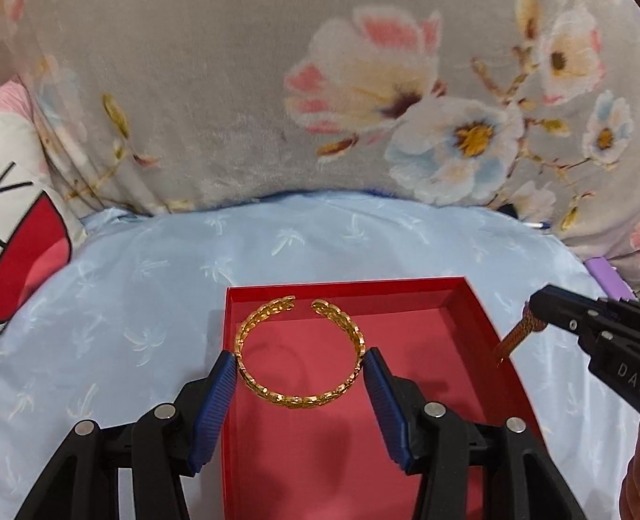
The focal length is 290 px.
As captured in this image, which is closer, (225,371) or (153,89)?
(225,371)

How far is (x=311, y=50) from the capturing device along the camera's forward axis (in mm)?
254

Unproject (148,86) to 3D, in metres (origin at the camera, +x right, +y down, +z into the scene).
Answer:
(-0.193, -0.207, 0.250)

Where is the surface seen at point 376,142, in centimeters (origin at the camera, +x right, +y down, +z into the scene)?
(7.7, -15.6, 35.9)

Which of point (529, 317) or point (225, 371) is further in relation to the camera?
point (529, 317)

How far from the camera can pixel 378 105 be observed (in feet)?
1.031

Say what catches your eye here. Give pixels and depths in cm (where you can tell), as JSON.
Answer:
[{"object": "light blue patterned cloth", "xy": [147, 302], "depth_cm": 25.9}, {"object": "watch band", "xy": [513, 343]}, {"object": "gold open bangle", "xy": [298, 402]}, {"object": "red tray", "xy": [477, 312], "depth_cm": 25.7}]

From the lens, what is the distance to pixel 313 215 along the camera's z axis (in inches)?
14.94

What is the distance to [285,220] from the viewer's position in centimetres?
37.3

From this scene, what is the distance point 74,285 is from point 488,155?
23.25 inches

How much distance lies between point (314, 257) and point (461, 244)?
205mm

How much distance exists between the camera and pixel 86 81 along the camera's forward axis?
0.217 meters

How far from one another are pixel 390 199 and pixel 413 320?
20.0 centimetres

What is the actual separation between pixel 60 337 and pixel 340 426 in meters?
0.299

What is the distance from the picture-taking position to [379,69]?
0.275m

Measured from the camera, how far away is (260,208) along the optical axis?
39.5 cm

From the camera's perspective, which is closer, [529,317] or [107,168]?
[529,317]

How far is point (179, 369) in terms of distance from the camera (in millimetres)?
219
